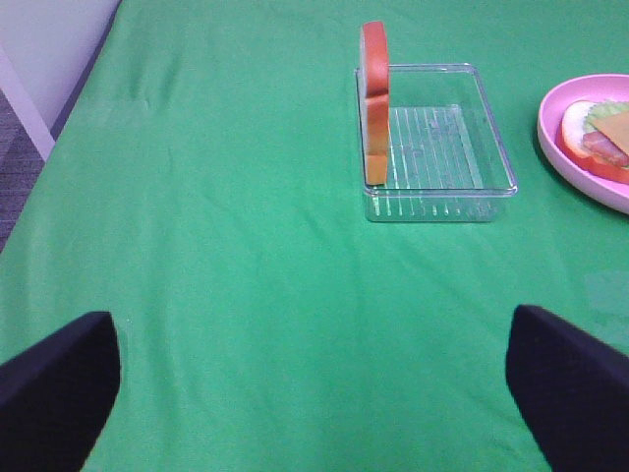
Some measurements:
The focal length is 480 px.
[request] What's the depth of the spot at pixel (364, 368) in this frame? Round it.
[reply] Estimated at 37 cm.
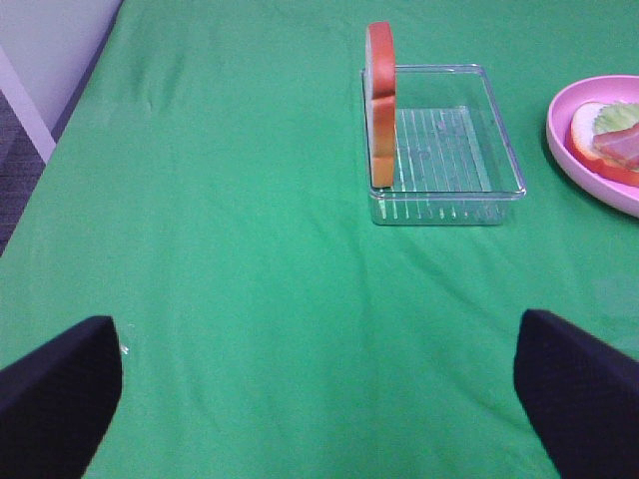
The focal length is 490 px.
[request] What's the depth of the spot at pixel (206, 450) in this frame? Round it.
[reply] Estimated at 34 cm.
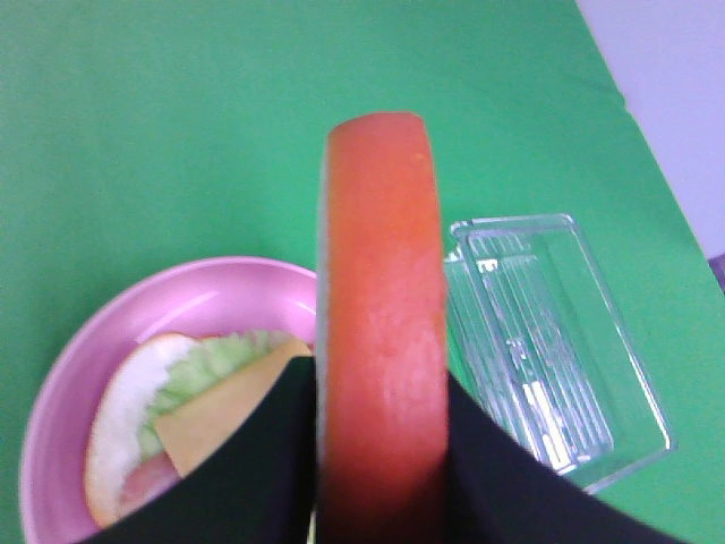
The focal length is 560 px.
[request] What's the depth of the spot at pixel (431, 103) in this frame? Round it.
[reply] Estimated at 53 cm.
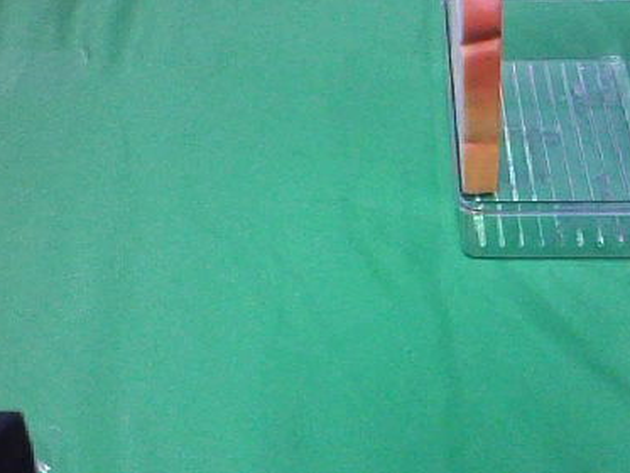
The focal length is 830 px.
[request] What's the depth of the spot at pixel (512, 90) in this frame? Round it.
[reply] Estimated at 55 cm.
